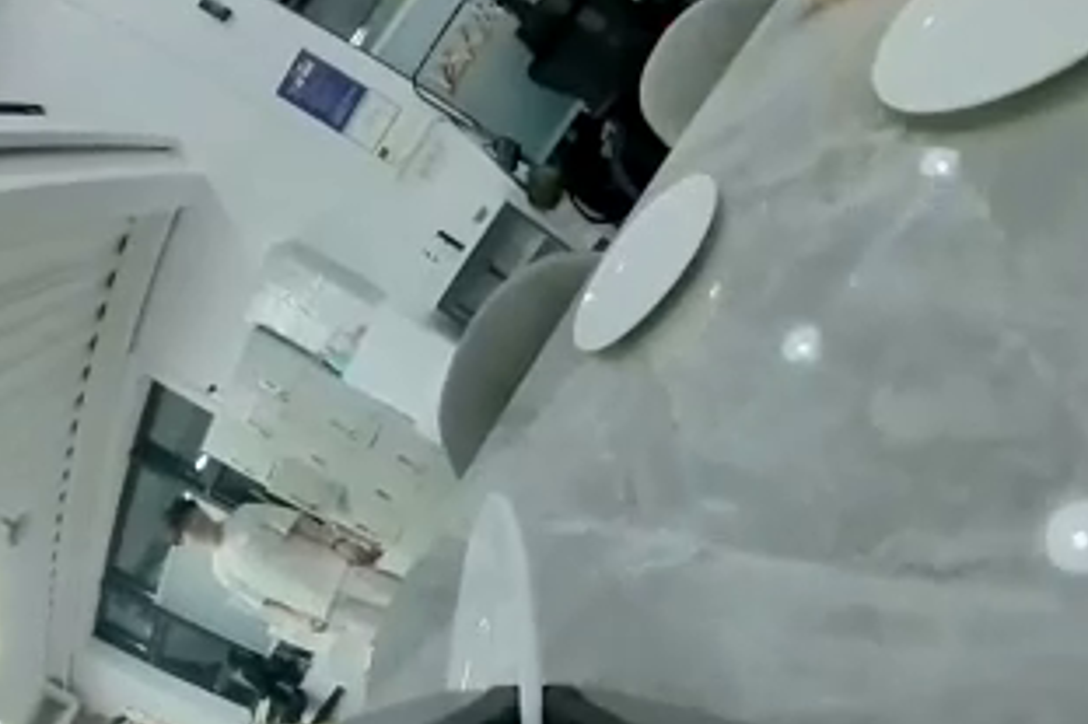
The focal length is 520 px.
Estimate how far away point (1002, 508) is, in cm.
10.6
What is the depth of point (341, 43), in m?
2.406
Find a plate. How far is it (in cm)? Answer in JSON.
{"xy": [662, 239], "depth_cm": 38.2}
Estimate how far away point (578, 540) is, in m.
0.279
